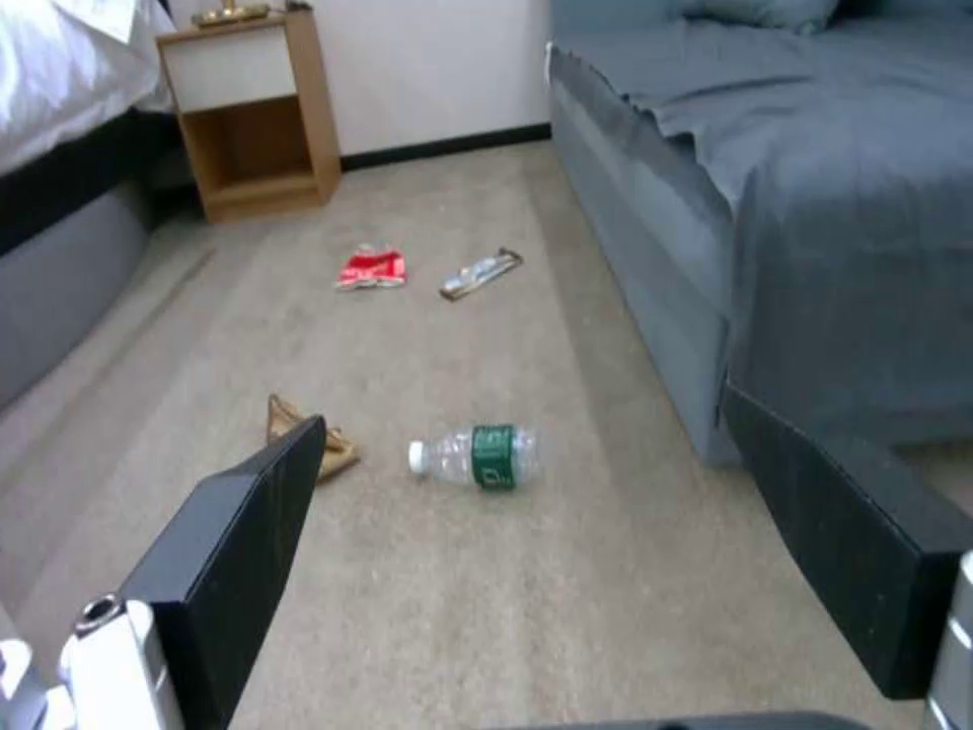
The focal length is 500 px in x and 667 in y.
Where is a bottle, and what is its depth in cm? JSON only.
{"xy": [495, 457], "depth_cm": 64.3}
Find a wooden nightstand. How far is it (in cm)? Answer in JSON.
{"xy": [247, 82], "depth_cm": 150.8}
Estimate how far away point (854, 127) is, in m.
0.518
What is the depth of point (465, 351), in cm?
92.7
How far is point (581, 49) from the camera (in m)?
1.220
